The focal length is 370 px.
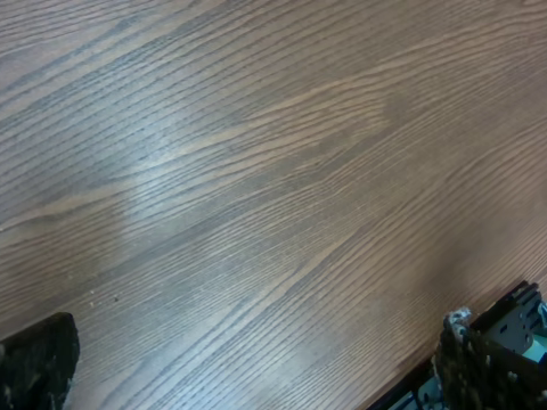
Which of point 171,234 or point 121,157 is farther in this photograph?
point 171,234

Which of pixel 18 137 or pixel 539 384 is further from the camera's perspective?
pixel 18 137

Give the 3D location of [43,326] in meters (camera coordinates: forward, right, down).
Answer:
(0.081, -0.051, 0.027)

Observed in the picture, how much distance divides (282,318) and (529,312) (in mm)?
368

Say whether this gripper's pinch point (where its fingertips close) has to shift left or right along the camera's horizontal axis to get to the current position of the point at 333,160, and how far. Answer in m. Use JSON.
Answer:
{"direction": "right", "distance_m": 0.069}

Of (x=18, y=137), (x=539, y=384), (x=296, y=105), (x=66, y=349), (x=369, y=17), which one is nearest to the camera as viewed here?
(x=539, y=384)

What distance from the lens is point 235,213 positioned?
0.37 metres

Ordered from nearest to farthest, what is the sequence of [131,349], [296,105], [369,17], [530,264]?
[131,349], [296,105], [369,17], [530,264]

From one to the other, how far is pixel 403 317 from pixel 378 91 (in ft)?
0.90

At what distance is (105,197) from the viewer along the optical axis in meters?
0.32

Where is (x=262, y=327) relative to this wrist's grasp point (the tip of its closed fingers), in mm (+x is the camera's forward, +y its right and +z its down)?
(292, -8, 94)

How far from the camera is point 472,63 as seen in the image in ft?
1.60

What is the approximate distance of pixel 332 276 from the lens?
41.7 cm

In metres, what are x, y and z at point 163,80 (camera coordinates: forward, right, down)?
(0.335, -0.101, -0.114)

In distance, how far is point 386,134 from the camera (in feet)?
1.44

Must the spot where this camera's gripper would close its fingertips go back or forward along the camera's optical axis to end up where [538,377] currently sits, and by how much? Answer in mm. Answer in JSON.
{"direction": "back", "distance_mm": 29}

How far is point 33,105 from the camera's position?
29.5cm

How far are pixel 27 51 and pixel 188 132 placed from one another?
0.14 m

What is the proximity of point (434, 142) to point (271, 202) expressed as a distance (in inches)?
9.15

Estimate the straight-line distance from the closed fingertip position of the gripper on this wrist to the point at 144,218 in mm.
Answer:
266

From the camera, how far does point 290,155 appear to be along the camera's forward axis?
1.276 ft

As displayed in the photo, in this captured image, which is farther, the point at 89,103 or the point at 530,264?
the point at 530,264

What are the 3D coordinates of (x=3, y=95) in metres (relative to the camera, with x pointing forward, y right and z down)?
(0.286, -0.215, -0.088)

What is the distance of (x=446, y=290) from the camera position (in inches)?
19.21

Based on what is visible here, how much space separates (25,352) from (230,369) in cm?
33.2

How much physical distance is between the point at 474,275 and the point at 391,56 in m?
0.31

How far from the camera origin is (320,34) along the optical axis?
0.40 metres
